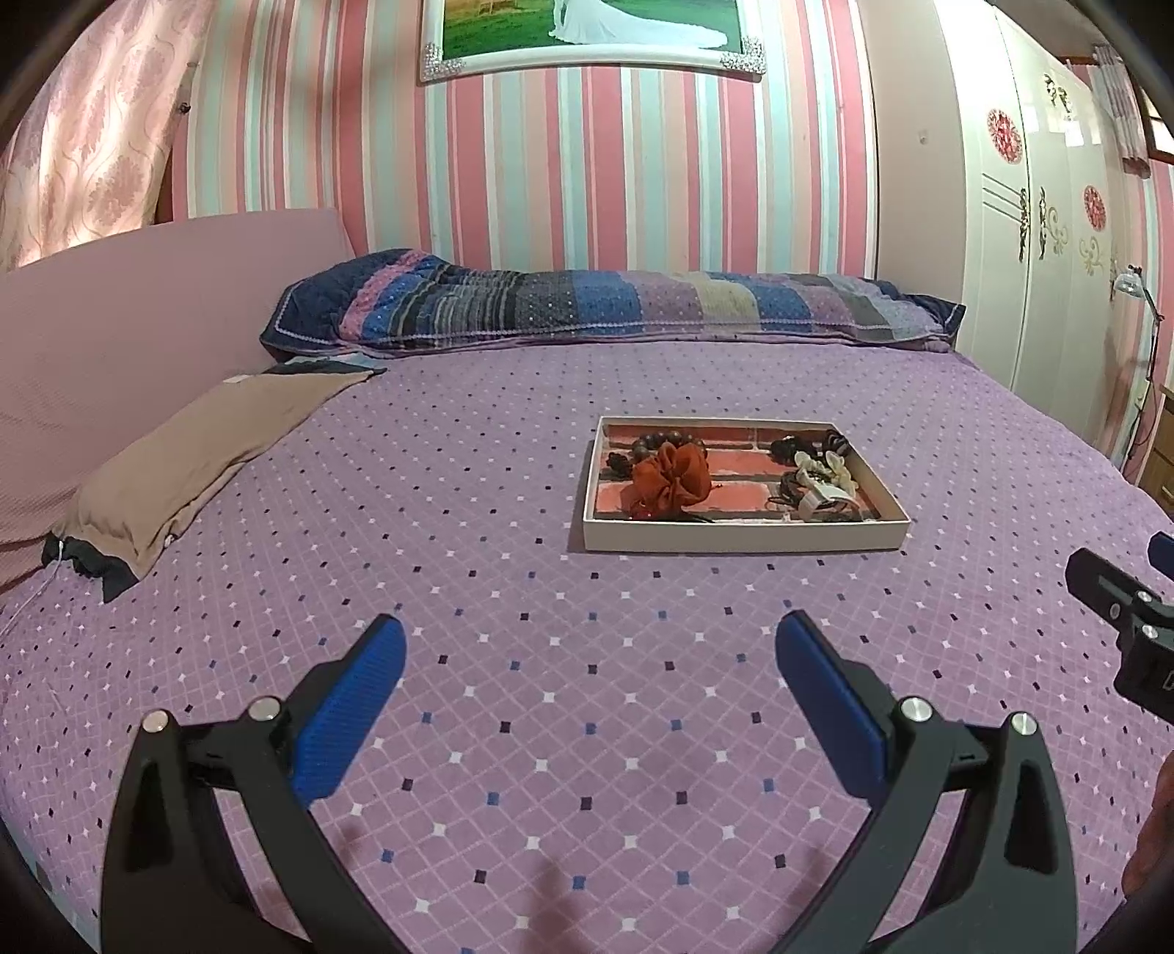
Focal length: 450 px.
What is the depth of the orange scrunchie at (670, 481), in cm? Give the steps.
Physical size: about 8.0 cm
Edge pixels: (632, 481), (710, 481)
Size in the image = 710 - 632 = 78 px
Depth = focal length * physical size / size in the image = 450 * 8.0 / 78 = 46.2 cm
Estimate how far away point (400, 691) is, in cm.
27.5
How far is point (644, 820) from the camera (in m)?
0.198
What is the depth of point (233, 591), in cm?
34.9
